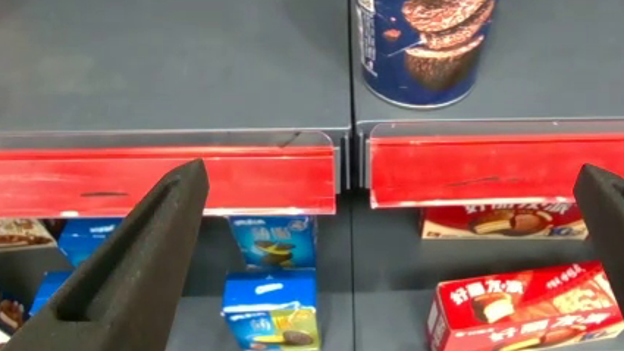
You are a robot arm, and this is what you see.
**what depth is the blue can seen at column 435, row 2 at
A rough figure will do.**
21 cm

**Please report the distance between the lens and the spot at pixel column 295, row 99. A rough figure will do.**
27 cm

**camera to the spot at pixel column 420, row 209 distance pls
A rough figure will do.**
63 cm

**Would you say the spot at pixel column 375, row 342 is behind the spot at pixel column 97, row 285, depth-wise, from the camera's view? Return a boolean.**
true

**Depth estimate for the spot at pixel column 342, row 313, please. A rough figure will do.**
56 cm

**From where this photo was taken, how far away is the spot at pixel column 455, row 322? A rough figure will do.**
45 cm

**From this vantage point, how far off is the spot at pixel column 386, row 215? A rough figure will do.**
63 cm

